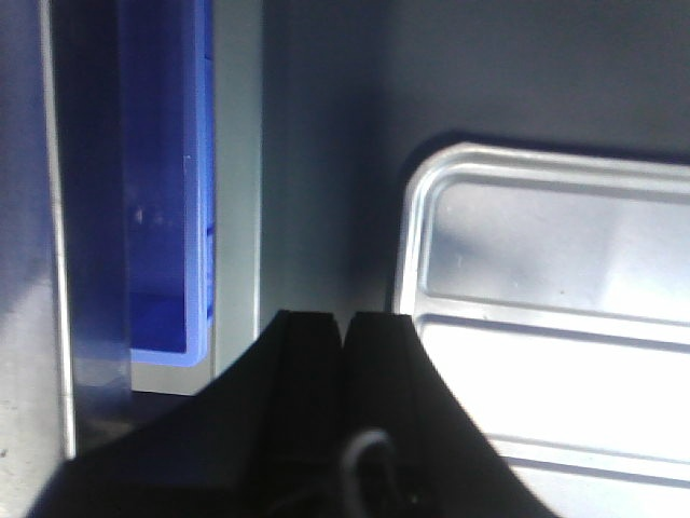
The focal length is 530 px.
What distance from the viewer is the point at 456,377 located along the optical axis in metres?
0.163

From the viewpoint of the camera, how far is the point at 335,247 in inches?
6.29

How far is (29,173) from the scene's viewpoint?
0.094 meters

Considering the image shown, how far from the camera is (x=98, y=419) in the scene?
0.112 meters

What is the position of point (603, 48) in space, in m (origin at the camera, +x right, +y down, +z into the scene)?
(0.059, -0.041, 0.116)

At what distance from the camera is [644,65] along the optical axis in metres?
0.117

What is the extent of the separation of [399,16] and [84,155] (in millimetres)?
72

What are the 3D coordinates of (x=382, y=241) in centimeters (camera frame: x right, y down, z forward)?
(1.5, 0.2, 16.0)

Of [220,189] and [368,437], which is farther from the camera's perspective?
[220,189]

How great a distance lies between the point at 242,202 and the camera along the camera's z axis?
161mm

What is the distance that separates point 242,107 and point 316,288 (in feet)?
0.190

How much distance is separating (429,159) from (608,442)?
0.110m

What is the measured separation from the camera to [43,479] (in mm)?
107

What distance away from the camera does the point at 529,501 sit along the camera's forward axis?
60mm

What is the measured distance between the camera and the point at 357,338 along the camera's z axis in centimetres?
10.3

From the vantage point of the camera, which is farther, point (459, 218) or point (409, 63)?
point (459, 218)

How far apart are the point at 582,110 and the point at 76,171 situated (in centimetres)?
10.6

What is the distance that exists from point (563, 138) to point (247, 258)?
0.311 feet

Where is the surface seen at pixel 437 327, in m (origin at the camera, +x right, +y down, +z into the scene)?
(0.032, 0.028, 0.163)

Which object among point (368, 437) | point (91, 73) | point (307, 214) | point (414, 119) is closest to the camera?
point (368, 437)

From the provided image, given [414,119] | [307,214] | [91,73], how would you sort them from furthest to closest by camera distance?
[307,214]
[414,119]
[91,73]

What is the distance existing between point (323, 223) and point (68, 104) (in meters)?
0.076

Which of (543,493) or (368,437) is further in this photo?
(543,493)
